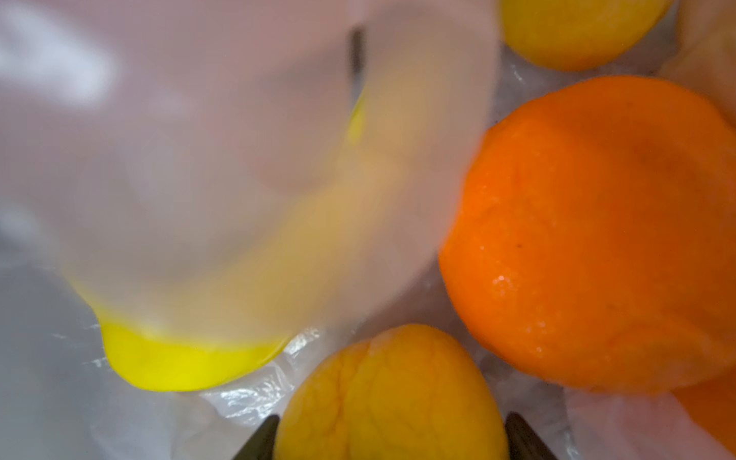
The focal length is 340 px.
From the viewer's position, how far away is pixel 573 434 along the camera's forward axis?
0.357 feet

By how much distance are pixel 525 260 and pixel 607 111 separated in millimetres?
33

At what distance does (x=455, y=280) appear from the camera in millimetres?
81

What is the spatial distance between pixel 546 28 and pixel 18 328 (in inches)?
8.58

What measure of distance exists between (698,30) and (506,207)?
0.207 feet

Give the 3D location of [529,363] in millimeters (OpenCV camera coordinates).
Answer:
(37, 29, 75)

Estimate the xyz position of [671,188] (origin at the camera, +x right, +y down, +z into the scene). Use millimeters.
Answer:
(58, -7, 61)

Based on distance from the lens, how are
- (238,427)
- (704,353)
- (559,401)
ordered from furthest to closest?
(238,427) > (559,401) > (704,353)

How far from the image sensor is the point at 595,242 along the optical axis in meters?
0.07

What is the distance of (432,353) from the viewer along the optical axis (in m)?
0.08

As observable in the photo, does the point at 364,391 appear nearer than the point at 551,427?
Yes

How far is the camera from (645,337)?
2.51 inches

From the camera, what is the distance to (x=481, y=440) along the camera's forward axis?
2.83 inches

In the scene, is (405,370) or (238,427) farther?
(238,427)

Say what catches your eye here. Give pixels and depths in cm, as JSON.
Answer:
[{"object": "peach", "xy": [405, 374], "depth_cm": 7.8}]

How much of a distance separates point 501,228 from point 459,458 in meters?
0.04

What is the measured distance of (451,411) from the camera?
72 millimetres

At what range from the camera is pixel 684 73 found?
79mm
